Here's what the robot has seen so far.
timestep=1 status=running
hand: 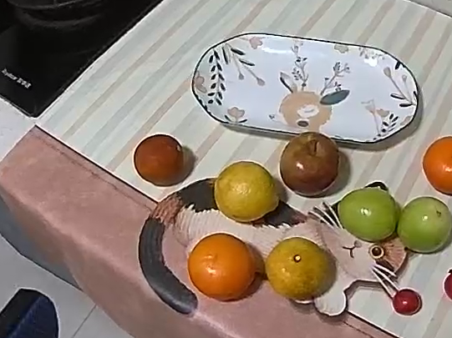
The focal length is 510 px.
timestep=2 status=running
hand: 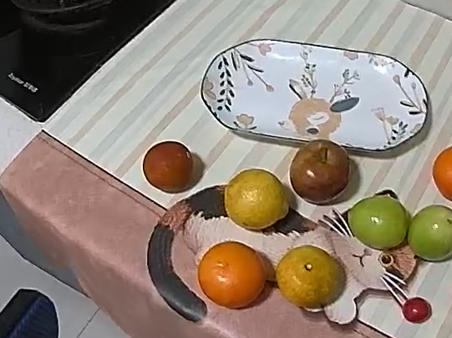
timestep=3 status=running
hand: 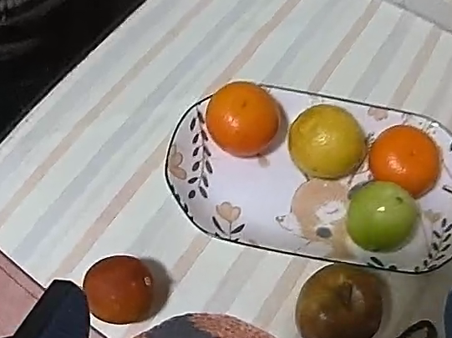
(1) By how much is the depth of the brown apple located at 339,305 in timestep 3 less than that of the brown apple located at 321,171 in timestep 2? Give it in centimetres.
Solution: 17.6 cm
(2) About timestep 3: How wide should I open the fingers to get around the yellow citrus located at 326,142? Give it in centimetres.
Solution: about 6.6 cm
